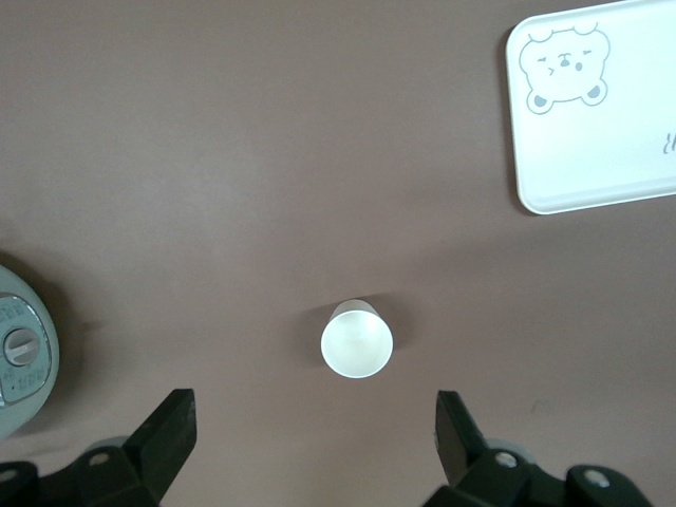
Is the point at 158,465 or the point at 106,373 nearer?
the point at 158,465

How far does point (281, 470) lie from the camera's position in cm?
56.3

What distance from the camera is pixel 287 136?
1.587 ft

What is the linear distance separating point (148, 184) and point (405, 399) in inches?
16.75

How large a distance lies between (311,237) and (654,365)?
47.9 centimetres

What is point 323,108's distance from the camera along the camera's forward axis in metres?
0.478

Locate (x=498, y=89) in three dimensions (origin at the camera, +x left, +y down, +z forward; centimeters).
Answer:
(-18.2, -19.7, 47.3)

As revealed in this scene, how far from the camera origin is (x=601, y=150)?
1.583 ft

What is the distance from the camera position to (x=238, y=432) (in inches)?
21.76

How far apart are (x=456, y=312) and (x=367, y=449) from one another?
225 mm

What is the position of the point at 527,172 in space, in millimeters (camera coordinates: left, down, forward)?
(-222, -102, 486)

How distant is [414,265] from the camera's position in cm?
51.1

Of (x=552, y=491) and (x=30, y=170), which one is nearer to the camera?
(x=552, y=491)

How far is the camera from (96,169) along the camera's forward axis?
49.1 centimetres

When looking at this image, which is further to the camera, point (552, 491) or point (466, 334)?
point (466, 334)

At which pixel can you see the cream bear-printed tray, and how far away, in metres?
(592, 105), 0.474 metres

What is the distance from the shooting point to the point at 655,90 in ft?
1.545

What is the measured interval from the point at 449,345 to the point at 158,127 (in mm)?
448
